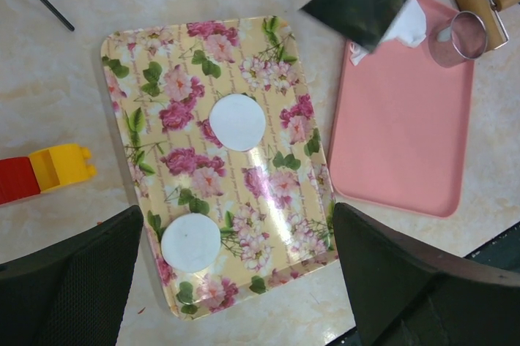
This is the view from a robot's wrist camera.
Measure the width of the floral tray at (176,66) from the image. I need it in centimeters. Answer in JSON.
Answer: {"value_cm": 21.5}
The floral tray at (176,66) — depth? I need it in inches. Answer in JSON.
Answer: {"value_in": 13.3}
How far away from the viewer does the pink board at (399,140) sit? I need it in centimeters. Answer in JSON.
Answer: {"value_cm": 43.0}
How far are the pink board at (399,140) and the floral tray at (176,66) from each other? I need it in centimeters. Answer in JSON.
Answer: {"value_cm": 30.8}
